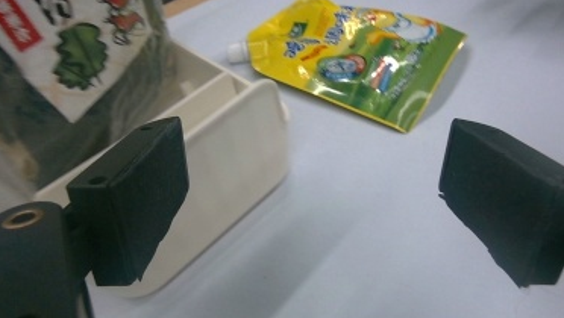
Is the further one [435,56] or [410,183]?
[435,56]

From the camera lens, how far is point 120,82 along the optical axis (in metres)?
0.194

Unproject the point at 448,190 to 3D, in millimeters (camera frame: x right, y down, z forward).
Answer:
(48, 9, 94)

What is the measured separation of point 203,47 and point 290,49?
111 mm

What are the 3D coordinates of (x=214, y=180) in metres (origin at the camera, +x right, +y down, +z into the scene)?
(-0.033, 0.011, 0.166)

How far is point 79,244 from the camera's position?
67mm

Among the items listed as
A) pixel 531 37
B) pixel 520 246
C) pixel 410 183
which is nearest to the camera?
pixel 520 246

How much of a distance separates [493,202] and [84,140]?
0.186 m

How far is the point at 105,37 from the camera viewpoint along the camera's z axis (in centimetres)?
17.7

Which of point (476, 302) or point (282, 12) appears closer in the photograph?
point (476, 302)

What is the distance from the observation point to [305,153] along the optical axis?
24.5 cm

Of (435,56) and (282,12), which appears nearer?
(435,56)

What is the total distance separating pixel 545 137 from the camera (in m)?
0.229

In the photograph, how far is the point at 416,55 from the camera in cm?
26.7

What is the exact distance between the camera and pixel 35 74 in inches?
5.77

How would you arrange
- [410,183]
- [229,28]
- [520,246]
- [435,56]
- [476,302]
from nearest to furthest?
[520,246]
[476,302]
[410,183]
[435,56]
[229,28]

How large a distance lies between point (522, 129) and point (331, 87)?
14.7 centimetres

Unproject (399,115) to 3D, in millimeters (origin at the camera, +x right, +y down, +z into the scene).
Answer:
(90, -33, 248)

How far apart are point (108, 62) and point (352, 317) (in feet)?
0.614

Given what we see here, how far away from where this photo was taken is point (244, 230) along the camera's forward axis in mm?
207

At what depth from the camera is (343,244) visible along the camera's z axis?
193 millimetres

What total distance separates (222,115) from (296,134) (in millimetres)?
121

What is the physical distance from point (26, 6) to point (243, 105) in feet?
0.318
